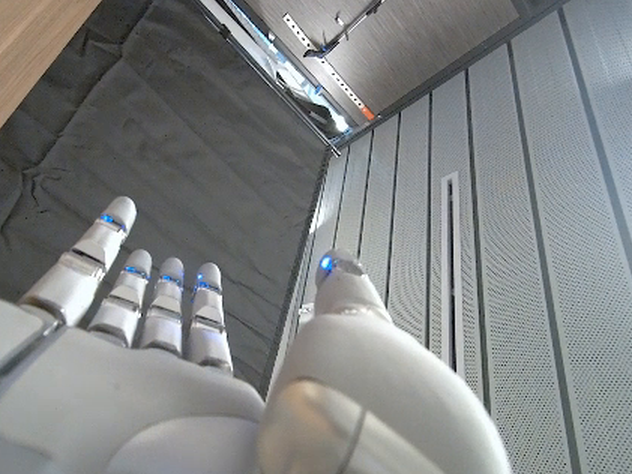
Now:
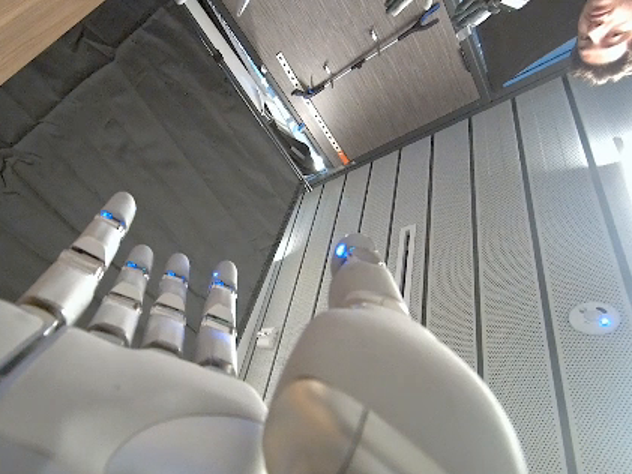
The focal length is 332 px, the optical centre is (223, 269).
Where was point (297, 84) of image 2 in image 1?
[309, 44]
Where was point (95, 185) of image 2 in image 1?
[120, 188]
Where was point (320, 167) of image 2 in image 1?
[343, 128]
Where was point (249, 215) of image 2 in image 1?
[278, 191]
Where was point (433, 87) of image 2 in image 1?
[461, 15]
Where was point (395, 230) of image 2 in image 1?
[435, 181]
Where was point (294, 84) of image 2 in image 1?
[306, 45]
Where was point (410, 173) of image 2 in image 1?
[445, 116]
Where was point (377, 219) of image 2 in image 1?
[413, 173]
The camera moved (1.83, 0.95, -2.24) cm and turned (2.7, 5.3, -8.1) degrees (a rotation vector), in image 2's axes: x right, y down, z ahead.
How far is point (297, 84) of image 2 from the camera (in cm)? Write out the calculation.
In image 1: (309, 44)
Lens distortion: small, but non-square pixels can throw off triangulation
Depth: about 222.2 cm
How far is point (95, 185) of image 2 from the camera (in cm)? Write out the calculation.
In image 1: (120, 188)
Lens distortion: small, but non-square pixels can throw off triangulation
Depth: about 80.5 cm
